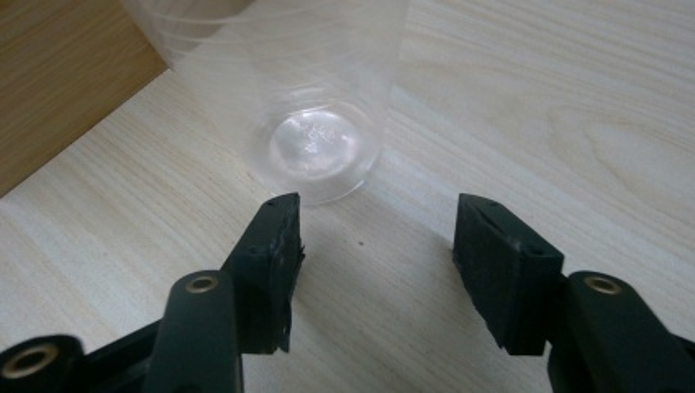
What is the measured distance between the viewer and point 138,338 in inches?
2.35

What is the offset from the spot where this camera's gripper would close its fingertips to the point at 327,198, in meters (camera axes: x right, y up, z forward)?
(-0.016, 0.006, 0.009)

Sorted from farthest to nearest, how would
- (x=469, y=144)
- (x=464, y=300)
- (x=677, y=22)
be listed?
(x=677, y=22)
(x=469, y=144)
(x=464, y=300)

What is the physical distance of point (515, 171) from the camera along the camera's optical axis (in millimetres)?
123

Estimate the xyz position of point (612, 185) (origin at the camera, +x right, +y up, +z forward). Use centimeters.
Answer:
(8.9, 0.3, 11.9)

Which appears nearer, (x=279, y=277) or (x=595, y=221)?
(x=279, y=277)

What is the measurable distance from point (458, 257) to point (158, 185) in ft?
0.349

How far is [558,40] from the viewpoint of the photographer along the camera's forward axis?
152 mm

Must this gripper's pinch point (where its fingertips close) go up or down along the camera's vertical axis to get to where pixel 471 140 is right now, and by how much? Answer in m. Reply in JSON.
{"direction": "up", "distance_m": 0.027}

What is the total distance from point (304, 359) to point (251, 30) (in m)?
0.126

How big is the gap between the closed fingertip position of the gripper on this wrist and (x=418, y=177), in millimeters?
24

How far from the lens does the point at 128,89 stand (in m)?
0.147

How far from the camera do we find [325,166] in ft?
0.409

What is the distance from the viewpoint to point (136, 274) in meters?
0.113

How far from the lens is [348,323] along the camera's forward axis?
0.103 metres

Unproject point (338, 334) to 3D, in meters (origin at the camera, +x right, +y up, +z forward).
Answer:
(-0.002, -0.040, 0.101)

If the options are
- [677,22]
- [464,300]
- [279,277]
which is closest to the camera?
[279,277]

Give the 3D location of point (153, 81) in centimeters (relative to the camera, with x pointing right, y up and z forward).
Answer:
(-8.4, 5.0, 15.3)

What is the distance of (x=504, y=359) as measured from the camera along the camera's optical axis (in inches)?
3.79

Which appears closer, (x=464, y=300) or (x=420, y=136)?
(x=464, y=300)

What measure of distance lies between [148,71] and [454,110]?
128mm

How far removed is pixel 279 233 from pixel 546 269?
0.053m

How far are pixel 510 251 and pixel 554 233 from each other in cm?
5.5

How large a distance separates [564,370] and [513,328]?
1.0 centimetres

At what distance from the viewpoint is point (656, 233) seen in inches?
4.34

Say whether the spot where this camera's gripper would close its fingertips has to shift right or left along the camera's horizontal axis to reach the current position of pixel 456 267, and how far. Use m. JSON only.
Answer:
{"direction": "right", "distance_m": 0.025}
